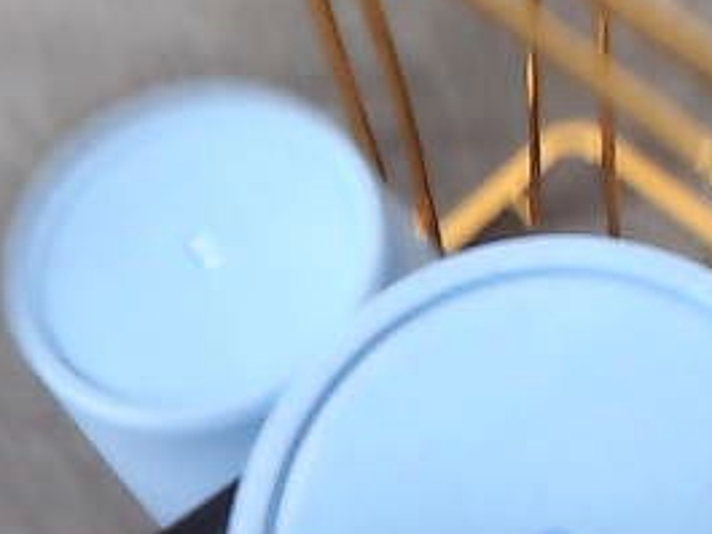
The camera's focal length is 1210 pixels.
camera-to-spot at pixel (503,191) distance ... 345 millimeters.
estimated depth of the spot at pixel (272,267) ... 185 millimeters.
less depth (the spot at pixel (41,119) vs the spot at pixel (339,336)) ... The spot at pixel (339,336).
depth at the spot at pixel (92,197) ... 197 millimeters.
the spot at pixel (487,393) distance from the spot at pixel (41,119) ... 313 millimeters.
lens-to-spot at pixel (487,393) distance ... 103 millimeters.
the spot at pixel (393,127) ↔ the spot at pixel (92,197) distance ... 178 millimeters.
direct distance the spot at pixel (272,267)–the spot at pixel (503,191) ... 170 millimeters.
